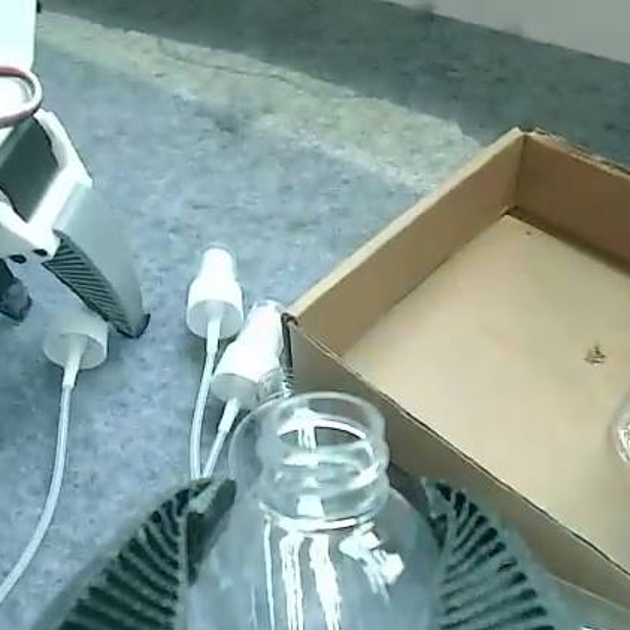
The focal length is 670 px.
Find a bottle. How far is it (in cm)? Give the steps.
Position in the image: (311, 600)
Opposite edges: (208, 554), (436, 554)
Span in the image = 436 - 208 = 228 px
True span ≈ 3.6 cm
Depth = focal length · true span / span in the image = 670 · 3.6 / 228 = 10.6 cm
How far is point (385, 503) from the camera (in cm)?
10.6
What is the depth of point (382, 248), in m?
0.253
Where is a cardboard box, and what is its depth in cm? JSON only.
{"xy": [473, 317], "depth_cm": 28.3}
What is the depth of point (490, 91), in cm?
39.5
